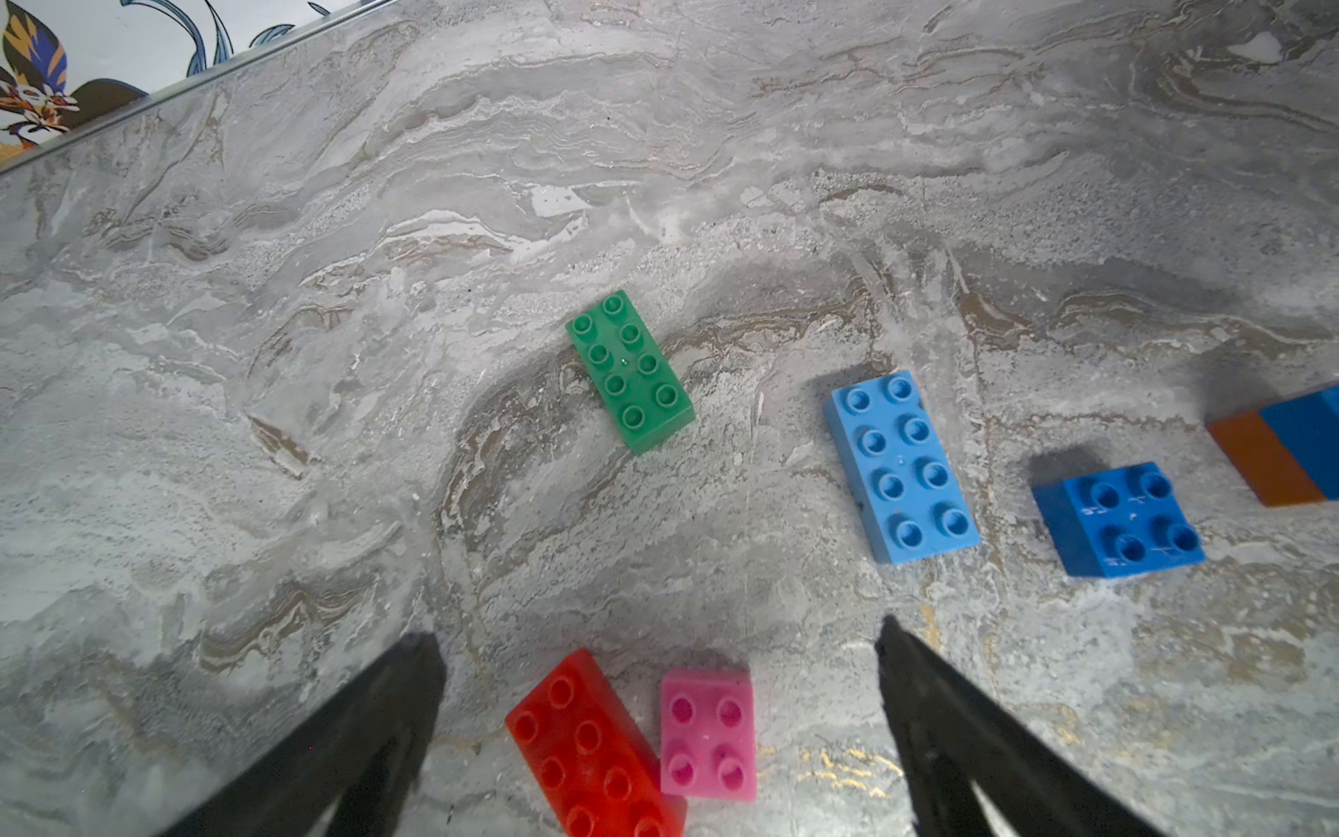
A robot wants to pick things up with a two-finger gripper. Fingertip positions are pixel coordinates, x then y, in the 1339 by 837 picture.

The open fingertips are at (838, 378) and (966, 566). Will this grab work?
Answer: Yes

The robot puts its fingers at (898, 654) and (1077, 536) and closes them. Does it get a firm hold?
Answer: No

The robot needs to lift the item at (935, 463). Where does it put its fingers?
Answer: [[822, 487], [958, 451]]

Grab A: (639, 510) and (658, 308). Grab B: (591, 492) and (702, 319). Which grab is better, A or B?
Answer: B

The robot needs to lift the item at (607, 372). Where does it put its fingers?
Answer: [[582, 407], [682, 345]]

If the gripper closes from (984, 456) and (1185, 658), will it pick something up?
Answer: No

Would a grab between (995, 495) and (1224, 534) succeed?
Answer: Yes

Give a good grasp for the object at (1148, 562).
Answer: [[1012, 447], [1207, 614]]

